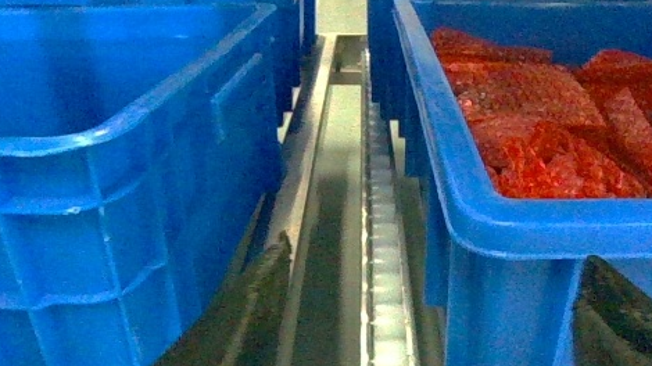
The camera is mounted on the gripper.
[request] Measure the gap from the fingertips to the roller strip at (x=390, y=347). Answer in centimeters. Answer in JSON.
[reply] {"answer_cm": 29.1}
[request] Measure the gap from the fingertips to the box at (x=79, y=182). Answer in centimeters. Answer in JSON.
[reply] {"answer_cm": 17.7}
